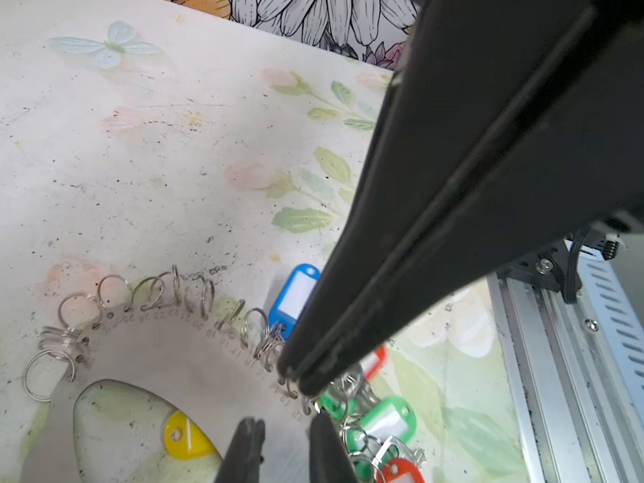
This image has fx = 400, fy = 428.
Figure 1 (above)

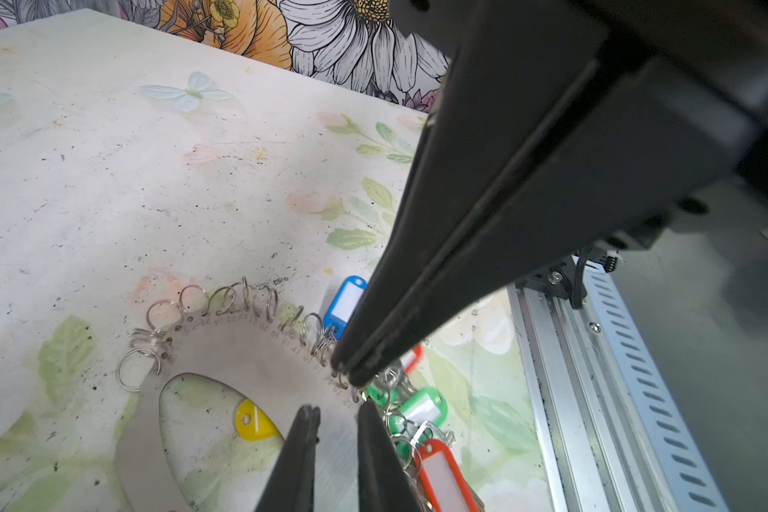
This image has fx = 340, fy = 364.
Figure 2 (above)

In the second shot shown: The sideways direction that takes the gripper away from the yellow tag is right.
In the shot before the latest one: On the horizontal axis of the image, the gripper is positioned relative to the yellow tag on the right.
